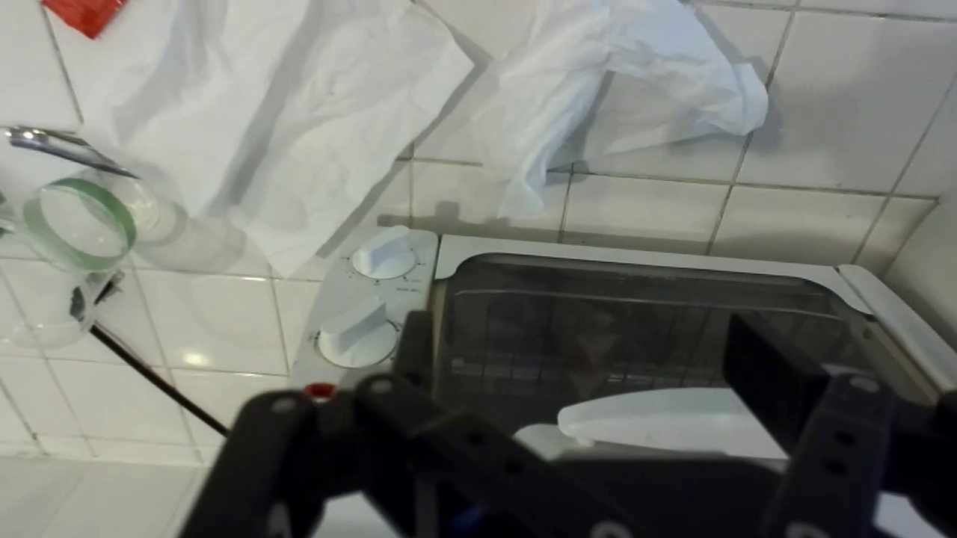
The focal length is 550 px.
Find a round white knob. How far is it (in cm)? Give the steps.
Pixel: (383, 258)
Opposite edges: (356, 271), (409, 244)
Size in pixels = sqrt((409 - 356)^2 + (271 - 244)^2) = 59 px
Real size: about 4.0 cm
Depth = focal length * real size / size in pixels = 550 * 4.0 / 59 = 37.3 cm
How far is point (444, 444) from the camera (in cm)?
9.0
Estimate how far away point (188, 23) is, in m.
0.329
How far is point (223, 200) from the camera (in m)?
0.378
